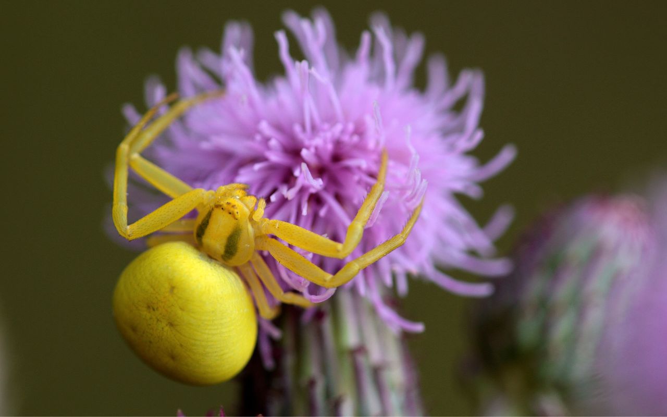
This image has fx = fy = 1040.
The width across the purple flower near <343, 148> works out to 1.7 cm.
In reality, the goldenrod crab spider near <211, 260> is 1.2 cm wide.
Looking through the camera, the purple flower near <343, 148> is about 4.4 cm away.
